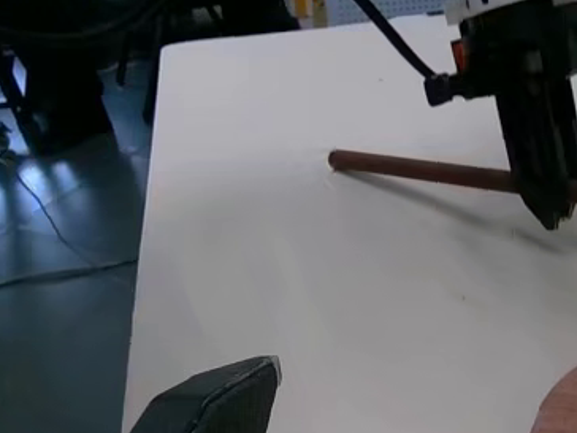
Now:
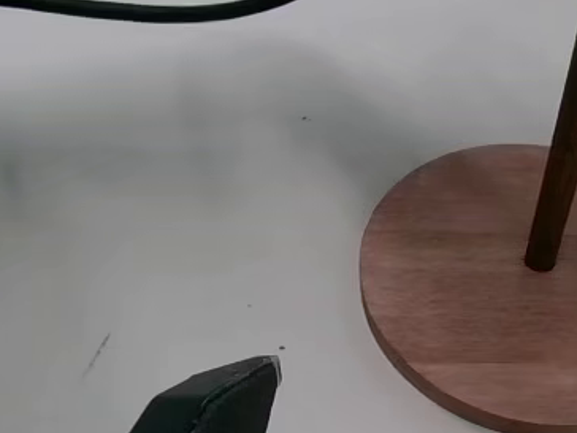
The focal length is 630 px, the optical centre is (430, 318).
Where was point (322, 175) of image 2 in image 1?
[484, 361]
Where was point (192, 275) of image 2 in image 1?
out of view
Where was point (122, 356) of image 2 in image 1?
out of view
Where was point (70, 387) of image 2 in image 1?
out of view
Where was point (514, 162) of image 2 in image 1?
out of view
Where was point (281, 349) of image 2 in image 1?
out of view
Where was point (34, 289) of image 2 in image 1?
out of view
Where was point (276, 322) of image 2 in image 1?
out of view
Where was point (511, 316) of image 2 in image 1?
out of view
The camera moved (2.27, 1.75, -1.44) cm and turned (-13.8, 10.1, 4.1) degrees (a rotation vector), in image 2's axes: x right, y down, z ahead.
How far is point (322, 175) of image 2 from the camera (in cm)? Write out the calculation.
Same point in image 1: (484, 361)
Lens distortion: small
Corrected for the turn = (484, 361) rotated by (13.8, -10.1, -4.1) degrees = (370, 208)
Shift in x = 370 − 322 = 48 px
Pixels from centre = 370 − 430 = -60 px
Depth = (focal length × move right − pixels from centre × move ahead) / shift = (630 × 2.27 − (-60) × (-1.44)) / 48 = (1430.1 − 86.4) / 48 = 1343.7 / 48 = 28.0 cm
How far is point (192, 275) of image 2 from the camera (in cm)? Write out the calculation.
Same point in image 1: out of view, so can't triangulate
Depth by eye ≈ 24.2 cm
